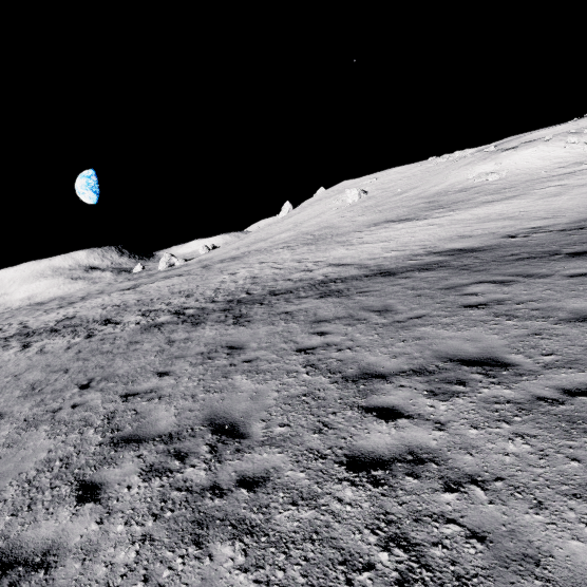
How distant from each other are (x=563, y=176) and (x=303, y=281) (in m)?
25.3

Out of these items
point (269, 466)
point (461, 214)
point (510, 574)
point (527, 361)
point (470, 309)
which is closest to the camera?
point (510, 574)

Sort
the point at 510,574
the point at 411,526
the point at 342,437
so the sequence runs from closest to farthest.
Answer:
1. the point at 510,574
2. the point at 411,526
3. the point at 342,437

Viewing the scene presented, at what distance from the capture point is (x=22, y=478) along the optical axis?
4.90m

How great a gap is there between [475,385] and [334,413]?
6.63 ft

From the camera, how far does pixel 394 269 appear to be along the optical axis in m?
15.1

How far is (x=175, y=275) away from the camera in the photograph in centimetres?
4387

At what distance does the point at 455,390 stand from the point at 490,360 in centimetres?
107

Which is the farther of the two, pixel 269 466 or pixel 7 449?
pixel 7 449

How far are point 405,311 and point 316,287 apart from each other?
6.69 metres

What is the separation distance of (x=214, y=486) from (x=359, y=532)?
181 centimetres

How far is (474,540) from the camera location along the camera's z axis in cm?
267

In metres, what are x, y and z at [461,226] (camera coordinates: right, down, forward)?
(10.59, -4.16, 22.16)

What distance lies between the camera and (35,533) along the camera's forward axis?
145 inches

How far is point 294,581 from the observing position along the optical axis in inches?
103

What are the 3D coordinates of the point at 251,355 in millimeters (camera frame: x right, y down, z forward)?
(-1042, 1542, 8205)

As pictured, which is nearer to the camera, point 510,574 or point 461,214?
point 510,574

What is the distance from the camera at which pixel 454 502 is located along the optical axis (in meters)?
3.04

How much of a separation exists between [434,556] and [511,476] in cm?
117

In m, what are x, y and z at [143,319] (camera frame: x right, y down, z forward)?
(-8.15, 1.44, 17.81)

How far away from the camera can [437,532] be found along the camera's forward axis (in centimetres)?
279

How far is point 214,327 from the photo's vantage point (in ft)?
39.5

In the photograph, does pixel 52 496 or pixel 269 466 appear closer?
pixel 269 466
